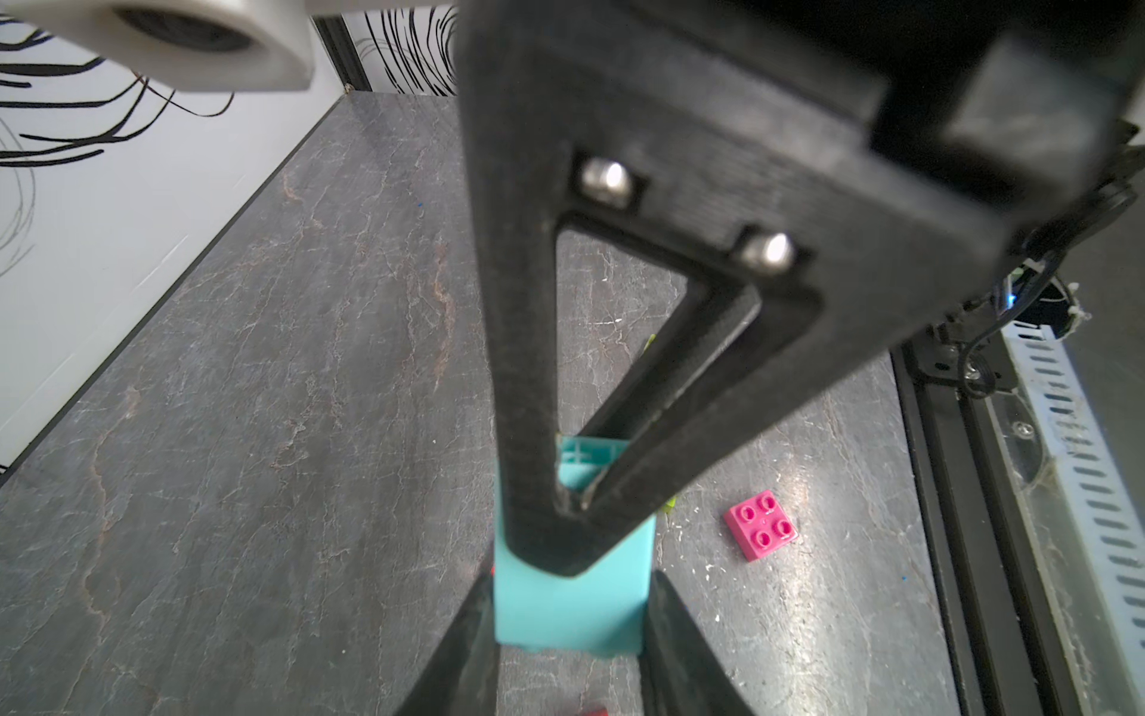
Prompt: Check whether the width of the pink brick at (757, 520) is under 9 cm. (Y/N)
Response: Y.

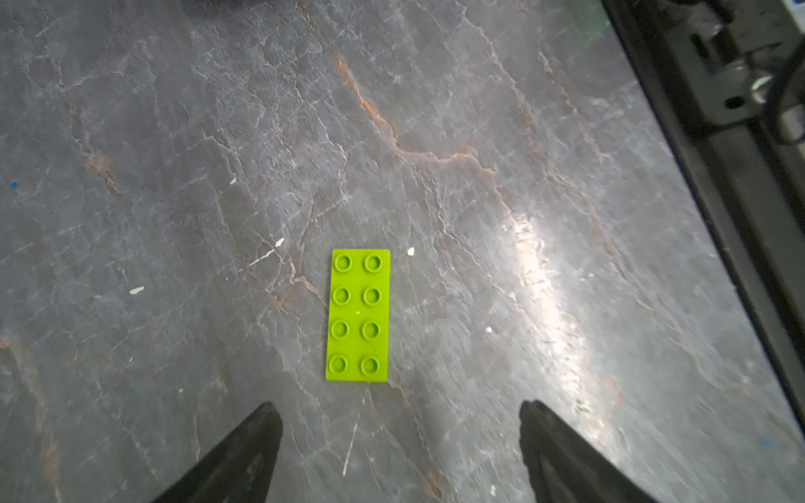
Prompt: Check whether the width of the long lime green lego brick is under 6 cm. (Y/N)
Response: Y.

